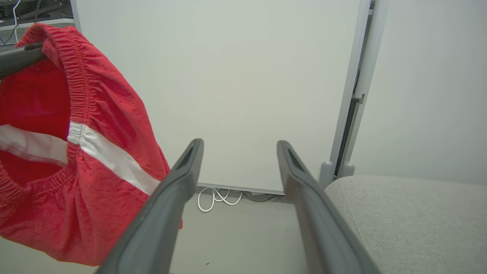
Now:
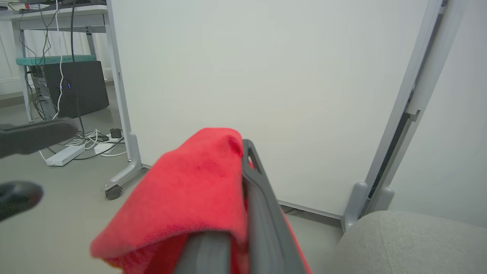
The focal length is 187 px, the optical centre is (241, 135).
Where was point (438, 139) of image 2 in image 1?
[382, 117]
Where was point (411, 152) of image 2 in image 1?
[362, 130]
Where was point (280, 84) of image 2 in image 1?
[248, 82]
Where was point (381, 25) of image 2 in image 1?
[325, 26]
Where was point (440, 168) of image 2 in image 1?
[387, 140]
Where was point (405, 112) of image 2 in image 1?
[353, 97]
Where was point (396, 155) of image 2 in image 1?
[351, 134]
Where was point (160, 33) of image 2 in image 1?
[130, 42]
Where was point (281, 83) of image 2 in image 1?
[249, 81]
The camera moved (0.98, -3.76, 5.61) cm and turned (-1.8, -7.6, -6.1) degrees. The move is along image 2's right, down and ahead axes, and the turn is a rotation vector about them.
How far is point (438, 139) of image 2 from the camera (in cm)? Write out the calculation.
Match in image 1: (382, 117)
Lens distortion: too large to triangulate
Estimated depth ~ 49.2 cm
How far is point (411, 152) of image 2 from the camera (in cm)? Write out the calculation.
Match in image 1: (362, 130)
Lens distortion: too large to triangulate
Estimated depth ~ 52.9 cm
